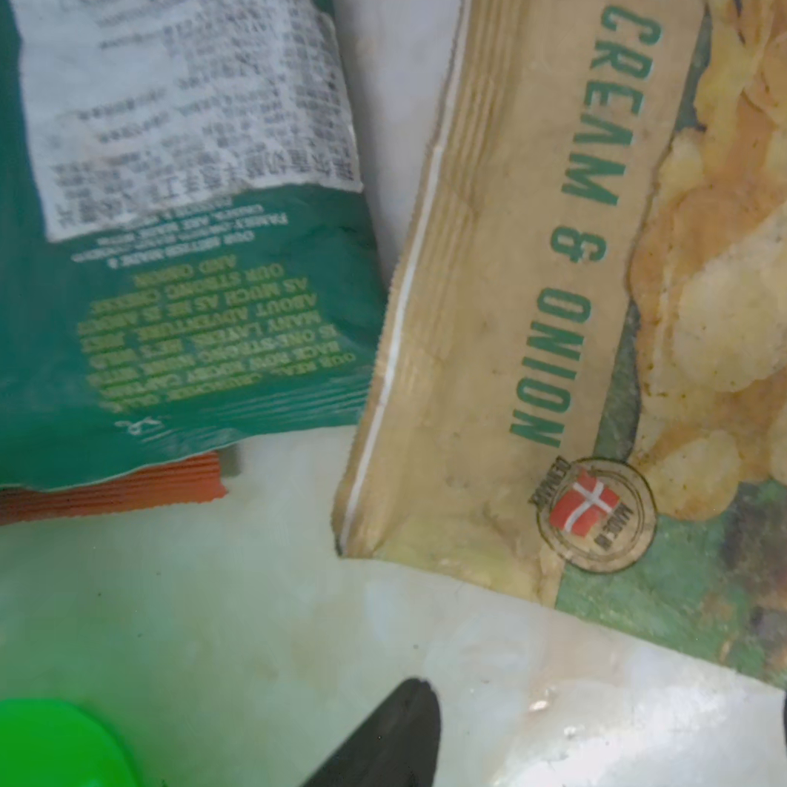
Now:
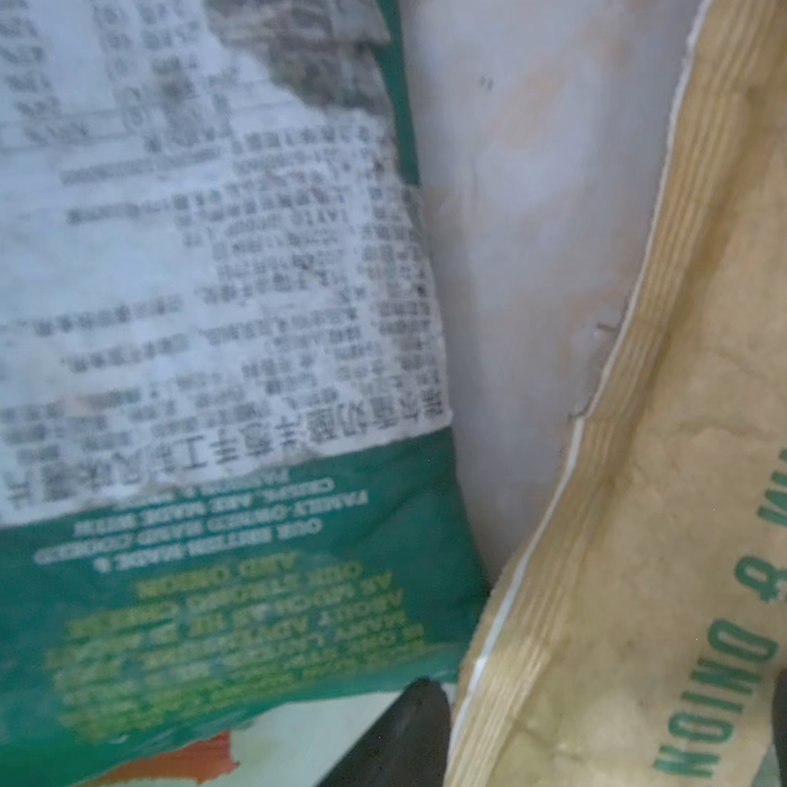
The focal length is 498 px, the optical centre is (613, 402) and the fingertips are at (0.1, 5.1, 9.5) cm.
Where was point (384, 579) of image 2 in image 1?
[301, 282]
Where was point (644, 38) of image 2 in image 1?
out of view
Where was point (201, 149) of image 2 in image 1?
out of view
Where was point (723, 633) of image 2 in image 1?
[547, 297]
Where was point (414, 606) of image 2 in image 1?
[327, 309]
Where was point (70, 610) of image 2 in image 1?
[93, 295]
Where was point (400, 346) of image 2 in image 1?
[313, 119]
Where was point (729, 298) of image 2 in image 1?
[533, 34]
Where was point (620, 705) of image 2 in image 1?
[479, 375]
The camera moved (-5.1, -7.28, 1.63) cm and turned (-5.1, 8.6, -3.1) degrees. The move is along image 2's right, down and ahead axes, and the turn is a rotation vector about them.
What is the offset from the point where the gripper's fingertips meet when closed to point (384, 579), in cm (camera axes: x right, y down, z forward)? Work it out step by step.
Same point in image 1: (301, 282)
Lens distortion: small
Without the rotation = (301, 282) rotated by (5.1, -8.6, 3.1) degrees = (183, 195)
Shift in y = 195 - 579 = -384 px
Pixels from centre = 195 - 402 = -207 px
Depth = (focal length · move down - pixels from centre · move ahead) / shift = (498 · (-7.28) - (-207) · 1.63) / (-384) = (-3625.44 - (-337.41)) / (-384) = -3288.03 / (-384) = 8.6 cm
Right of the camera ≈ -3.9 cm
Down from the camera ≈ 2.8 cm
From the fingertips = (right, down, depth) - fingertips = (-3.9, 2.8, 8.6) - (0.1, 5.1, 9.5) = (-4.0, -2.3, -0.9) cm
Would the fingertips close on that exact spot? no
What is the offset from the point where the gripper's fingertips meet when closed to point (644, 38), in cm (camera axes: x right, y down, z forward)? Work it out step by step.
Same point in image 1: out of view, so can't triangulate
Depth ≈ 10.0 cm
Right of the camera ≈ 0.6 cm
Down from the camera ≈ -6.8 cm
From the fingertips = (right, down, depth) - fingertips = (0.6, -6.8, 10.0) - (0.1, 5.1, 9.5) = (0.5, -11.9, 0.5) cm
Would the fingertips close on that exact spot? no
